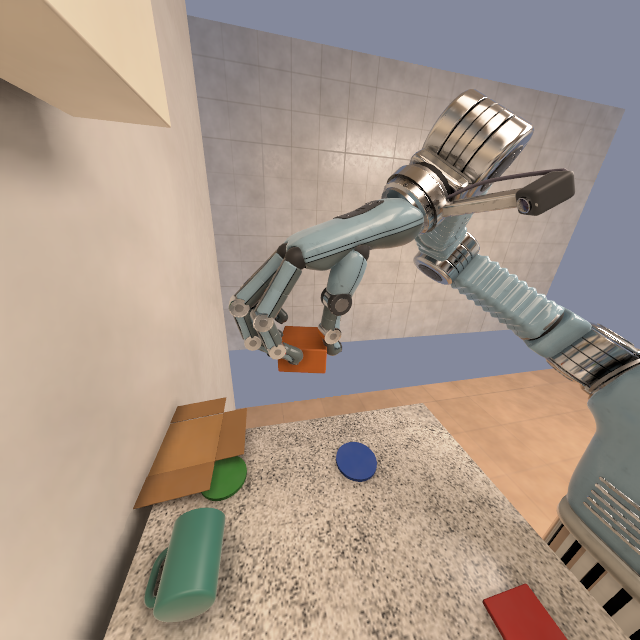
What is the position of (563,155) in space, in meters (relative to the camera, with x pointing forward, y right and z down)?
(2.718, 2.776, -1.875)

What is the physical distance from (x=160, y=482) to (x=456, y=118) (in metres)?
0.704

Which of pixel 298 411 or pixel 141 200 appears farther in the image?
pixel 298 411

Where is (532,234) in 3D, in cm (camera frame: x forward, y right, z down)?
(304.0, 270.9, -109.0)

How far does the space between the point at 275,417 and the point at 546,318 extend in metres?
1.763

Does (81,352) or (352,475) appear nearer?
(81,352)

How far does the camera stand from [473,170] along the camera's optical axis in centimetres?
20.7

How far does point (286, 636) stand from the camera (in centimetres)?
30.7

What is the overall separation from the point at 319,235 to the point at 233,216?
234.9 cm

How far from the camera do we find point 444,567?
375 mm

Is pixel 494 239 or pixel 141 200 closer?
pixel 141 200

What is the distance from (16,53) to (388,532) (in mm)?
704

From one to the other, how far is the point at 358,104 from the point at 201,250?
210.5cm

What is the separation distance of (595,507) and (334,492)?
0.461m

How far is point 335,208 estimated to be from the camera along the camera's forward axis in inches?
93.87

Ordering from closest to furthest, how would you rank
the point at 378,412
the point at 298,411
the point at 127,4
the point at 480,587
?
1. the point at 127,4
2. the point at 480,587
3. the point at 378,412
4. the point at 298,411

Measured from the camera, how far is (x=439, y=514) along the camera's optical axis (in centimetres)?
44.4

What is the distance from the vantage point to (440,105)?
7.356ft

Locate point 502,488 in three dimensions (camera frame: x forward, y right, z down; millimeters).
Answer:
(1407, 1077, 994)

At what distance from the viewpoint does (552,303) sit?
1.418 ft

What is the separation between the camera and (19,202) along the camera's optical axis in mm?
254

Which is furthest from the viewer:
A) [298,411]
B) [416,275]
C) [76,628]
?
[416,275]

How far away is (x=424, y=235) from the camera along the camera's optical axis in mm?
399
